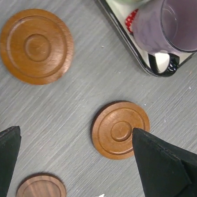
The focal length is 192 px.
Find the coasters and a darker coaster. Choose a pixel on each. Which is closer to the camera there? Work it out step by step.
Coasters: at (37, 46), depth ≈ 28.5 cm
Darker coaster: at (40, 192), depth ≈ 34.2 cm
Comparison: 28.5 < 34.2
Answer: coasters
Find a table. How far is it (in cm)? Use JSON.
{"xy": [77, 84], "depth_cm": 31.7}
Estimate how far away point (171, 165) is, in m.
0.087
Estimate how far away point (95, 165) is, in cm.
35.8
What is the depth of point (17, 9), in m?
0.274
